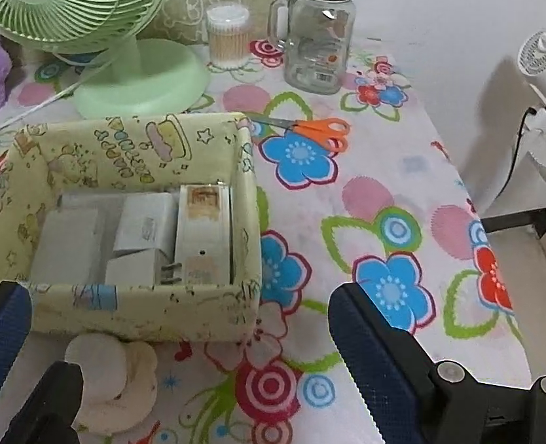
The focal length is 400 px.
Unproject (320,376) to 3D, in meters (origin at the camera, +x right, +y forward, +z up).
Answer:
(0.041, 0.296, -0.119)

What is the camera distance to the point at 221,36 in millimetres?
459

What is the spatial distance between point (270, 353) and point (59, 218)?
21.1cm

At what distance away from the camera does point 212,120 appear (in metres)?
0.309

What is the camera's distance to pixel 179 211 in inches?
13.25

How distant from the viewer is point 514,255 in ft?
4.030

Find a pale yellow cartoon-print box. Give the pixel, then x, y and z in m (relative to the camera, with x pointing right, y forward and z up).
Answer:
(117, 308), at (-0.091, 0.227, -0.054)

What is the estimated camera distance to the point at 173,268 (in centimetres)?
30.5

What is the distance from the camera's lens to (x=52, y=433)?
0.248 feet

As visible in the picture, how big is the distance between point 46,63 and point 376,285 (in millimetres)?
542

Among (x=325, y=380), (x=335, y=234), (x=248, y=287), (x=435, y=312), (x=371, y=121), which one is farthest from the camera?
(x=371, y=121)

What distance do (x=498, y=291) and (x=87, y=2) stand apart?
1.468ft

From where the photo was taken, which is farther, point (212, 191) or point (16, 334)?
point (212, 191)

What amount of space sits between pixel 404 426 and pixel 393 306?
26.8 centimetres

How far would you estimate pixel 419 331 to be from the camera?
320 millimetres

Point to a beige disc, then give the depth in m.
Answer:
(110, 374), 0.257 m

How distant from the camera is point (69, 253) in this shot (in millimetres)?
297

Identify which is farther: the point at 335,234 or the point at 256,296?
the point at 335,234

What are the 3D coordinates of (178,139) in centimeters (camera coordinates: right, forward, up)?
(-7.6, 31.7, 6.7)
